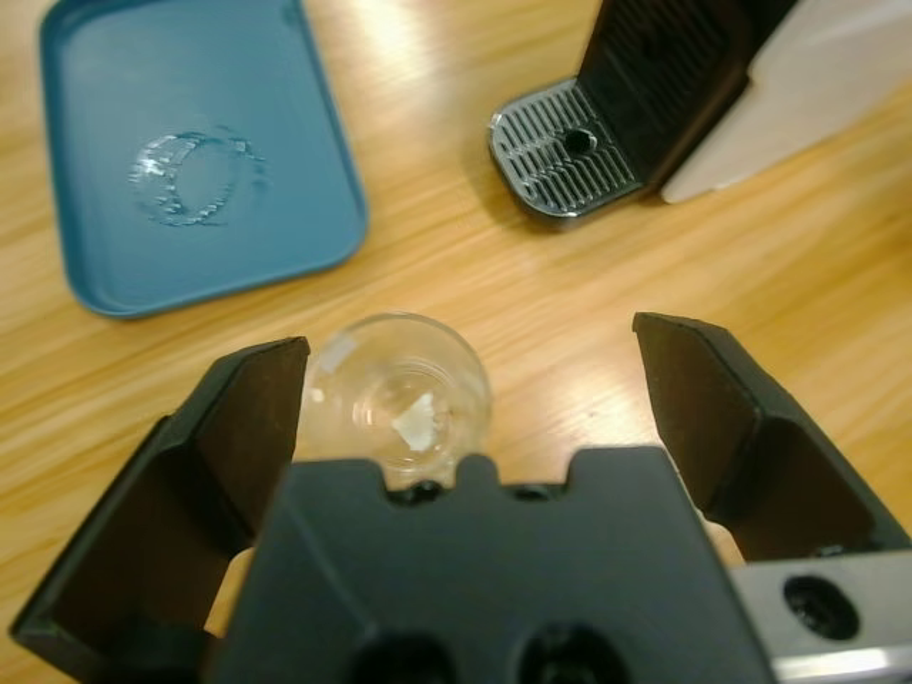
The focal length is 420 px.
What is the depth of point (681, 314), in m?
0.268
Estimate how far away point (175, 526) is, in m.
0.071
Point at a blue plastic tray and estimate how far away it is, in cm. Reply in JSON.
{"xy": [207, 181], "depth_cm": 25.4}
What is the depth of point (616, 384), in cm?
25.6
